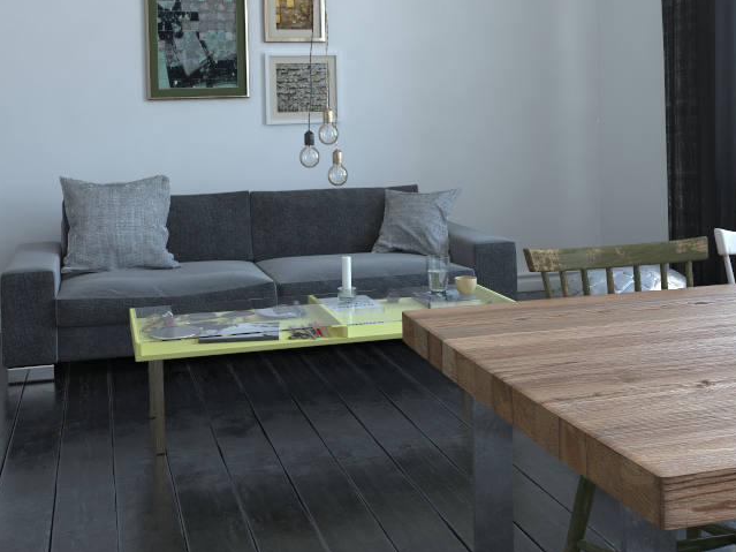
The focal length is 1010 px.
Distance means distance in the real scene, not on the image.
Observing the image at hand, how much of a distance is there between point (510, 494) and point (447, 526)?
0.86 meters

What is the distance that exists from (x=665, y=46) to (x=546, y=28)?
3.42 ft

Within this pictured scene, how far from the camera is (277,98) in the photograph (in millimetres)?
5713

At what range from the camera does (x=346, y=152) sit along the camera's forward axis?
5.87 m

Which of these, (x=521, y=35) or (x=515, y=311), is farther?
(x=521, y=35)

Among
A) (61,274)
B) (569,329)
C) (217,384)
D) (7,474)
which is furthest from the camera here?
(61,274)

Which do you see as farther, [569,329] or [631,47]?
[631,47]

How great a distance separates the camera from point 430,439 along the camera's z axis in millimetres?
3599

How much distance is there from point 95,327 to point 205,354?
1258 millimetres

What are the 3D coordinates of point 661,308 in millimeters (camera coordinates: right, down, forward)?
(606, 66, 2102)

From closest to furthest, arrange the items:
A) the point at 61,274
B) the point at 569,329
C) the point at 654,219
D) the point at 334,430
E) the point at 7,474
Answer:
the point at 569,329
the point at 7,474
the point at 334,430
the point at 61,274
the point at 654,219

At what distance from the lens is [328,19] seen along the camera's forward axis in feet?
18.8

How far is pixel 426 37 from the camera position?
5883 mm

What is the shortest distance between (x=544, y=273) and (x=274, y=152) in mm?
3706

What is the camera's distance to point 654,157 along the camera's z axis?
5645mm

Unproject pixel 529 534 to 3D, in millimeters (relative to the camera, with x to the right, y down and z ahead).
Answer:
(431, 678, 2807)

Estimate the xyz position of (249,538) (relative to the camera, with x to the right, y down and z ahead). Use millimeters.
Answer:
(-314, 690, 2839)

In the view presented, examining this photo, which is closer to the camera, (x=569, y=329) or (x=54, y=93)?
(x=569, y=329)

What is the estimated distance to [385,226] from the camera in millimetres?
5438

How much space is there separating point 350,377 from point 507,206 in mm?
2147

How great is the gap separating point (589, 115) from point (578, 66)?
1.04 ft

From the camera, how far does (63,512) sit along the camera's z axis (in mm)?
3070

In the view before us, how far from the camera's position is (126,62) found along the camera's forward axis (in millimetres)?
5475
